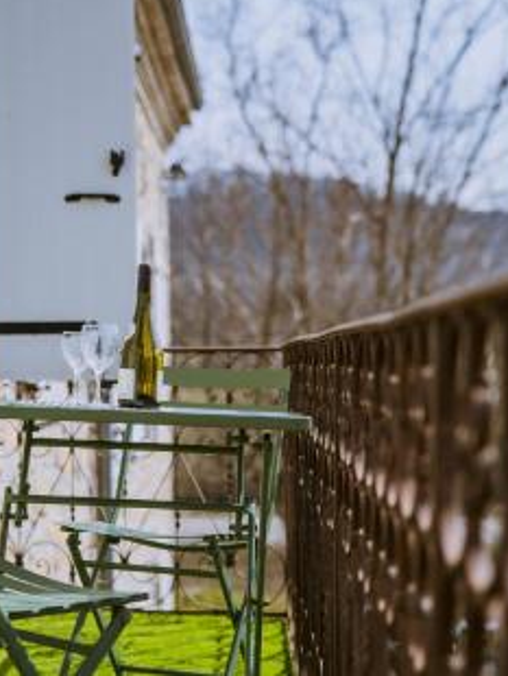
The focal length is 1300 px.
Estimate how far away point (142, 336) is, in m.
3.287
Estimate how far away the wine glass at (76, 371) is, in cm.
328.1
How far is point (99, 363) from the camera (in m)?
3.248
